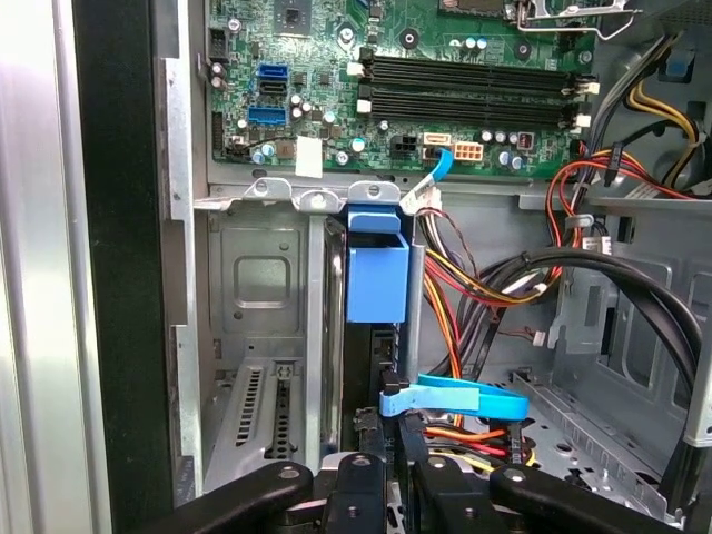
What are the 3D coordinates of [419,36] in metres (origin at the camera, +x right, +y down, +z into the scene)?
(0.040, -0.148, 0.274)

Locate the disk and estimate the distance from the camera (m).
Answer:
(376, 278), 0.152 m

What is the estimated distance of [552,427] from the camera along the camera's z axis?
10.61 inches

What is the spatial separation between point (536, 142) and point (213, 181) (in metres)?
0.216

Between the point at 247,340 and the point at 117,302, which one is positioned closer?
the point at 117,302

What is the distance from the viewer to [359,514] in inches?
3.43

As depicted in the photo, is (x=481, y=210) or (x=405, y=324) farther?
(x=481, y=210)

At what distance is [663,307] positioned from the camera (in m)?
0.219

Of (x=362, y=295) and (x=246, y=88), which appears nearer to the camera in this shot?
(x=362, y=295)

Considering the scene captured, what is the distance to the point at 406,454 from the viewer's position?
0.119m

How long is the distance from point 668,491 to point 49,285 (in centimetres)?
37.0

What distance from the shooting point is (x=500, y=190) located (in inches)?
12.17

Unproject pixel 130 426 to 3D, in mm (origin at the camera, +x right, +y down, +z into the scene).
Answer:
(-69, 47, 133)

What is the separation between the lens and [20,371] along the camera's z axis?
0.295 metres

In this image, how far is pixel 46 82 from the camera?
0.874ft

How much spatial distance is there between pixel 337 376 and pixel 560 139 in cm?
23.8

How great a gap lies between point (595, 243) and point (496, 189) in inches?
2.88

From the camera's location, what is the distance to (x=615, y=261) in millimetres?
236
